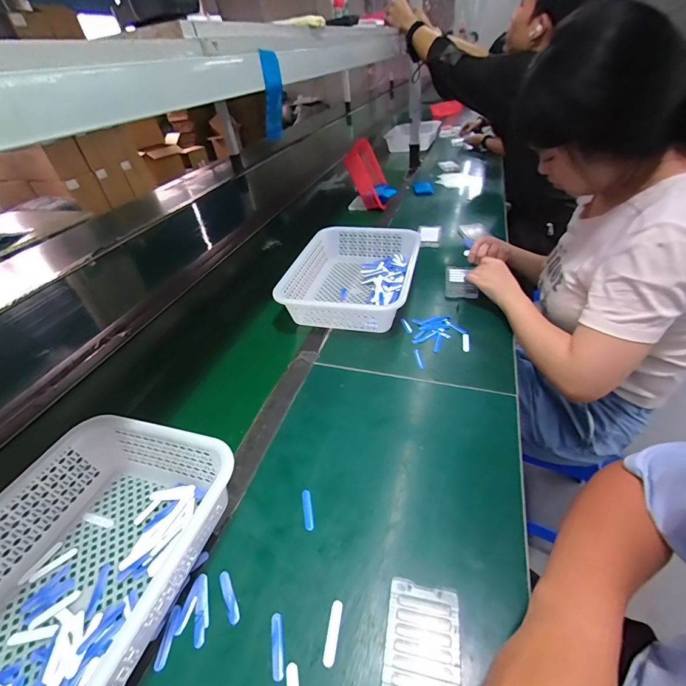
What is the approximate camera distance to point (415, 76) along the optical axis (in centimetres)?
121.1

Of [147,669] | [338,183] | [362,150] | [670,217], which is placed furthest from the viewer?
[338,183]

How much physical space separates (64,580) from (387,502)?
1.273 ft

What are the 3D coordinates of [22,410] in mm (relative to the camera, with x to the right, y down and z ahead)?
(-575, 121, 634)

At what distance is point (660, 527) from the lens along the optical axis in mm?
319

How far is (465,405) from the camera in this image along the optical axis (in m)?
0.557

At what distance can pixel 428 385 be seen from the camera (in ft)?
1.945

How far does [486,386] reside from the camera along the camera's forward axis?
1.906 ft

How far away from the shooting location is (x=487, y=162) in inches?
69.57

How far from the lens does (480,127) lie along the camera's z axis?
6.670 feet

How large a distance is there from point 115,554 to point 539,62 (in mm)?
866

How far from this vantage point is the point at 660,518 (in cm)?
31.9

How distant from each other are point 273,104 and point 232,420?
575mm

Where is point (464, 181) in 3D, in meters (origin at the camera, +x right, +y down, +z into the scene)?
(0.519, -0.693, 1.513)

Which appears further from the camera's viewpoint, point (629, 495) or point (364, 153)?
point (364, 153)

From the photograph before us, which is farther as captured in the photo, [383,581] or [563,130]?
[563,130]

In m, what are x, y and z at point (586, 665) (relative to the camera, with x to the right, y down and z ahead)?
(0.159, 0.211, 0.231)

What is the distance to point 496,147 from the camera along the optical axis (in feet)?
5.895

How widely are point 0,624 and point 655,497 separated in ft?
2.242

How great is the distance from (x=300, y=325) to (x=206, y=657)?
535 millimetres

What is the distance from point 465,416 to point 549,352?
0.571 feet

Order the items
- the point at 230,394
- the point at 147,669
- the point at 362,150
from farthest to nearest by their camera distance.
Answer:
the point at 362,150 → the point at 230,394 → the point at 147,669
